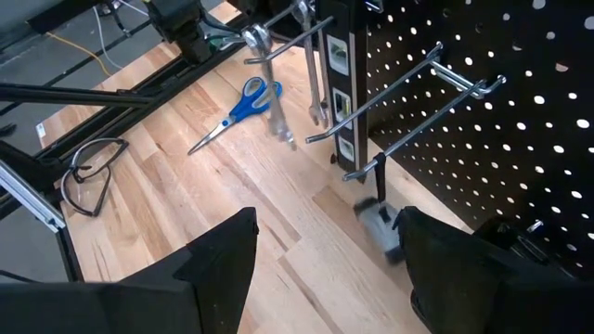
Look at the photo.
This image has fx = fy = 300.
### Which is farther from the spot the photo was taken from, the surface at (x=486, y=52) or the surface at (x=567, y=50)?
surface at (x=486, y=52)

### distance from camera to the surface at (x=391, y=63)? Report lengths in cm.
28.4

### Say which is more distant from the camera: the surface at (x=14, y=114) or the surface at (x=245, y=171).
surface at (x=14, y=114)

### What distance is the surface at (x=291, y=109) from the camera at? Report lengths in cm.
50.9

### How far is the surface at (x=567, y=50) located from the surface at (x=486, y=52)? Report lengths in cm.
4.5

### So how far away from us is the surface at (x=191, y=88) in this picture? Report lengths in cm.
59.5

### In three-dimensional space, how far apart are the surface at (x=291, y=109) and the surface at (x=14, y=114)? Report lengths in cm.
240.3

